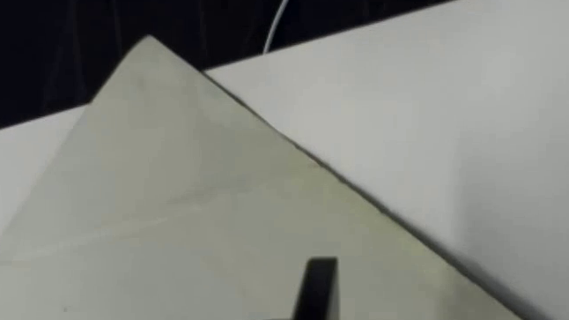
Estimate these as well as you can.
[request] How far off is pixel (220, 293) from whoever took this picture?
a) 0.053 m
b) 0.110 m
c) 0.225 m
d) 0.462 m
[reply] c) 0.225 m
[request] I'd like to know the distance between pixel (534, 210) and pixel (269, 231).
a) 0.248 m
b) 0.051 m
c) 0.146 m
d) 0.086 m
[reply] d) 0.086 m
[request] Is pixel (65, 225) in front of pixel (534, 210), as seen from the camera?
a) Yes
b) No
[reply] b) No
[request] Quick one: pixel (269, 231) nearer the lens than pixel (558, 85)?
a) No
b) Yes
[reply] a) No
